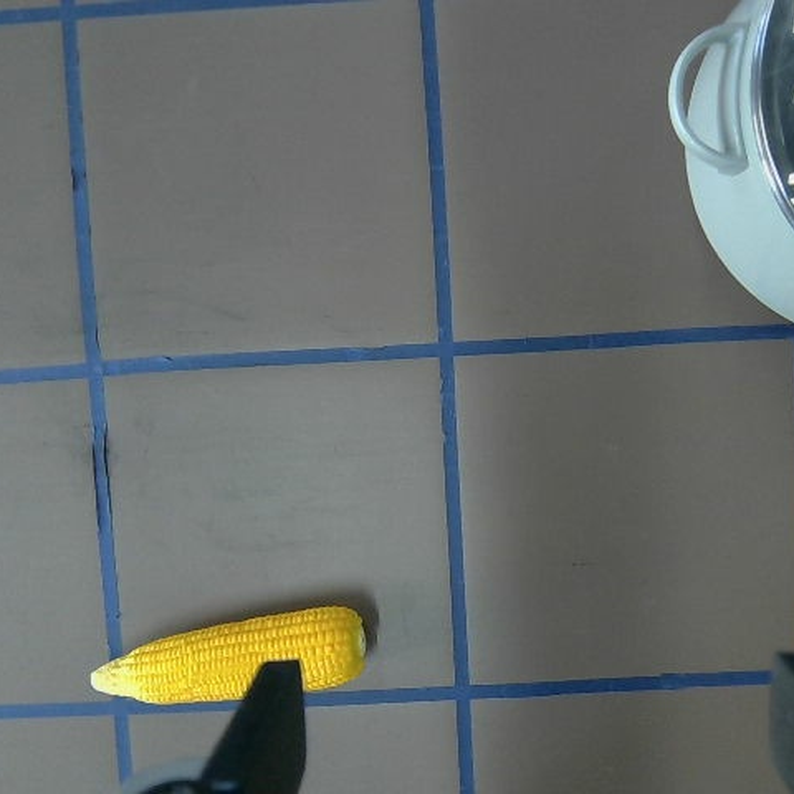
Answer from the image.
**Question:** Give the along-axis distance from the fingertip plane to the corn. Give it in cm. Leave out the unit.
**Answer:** 31.5

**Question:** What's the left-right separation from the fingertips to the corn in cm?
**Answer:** left: 17.8

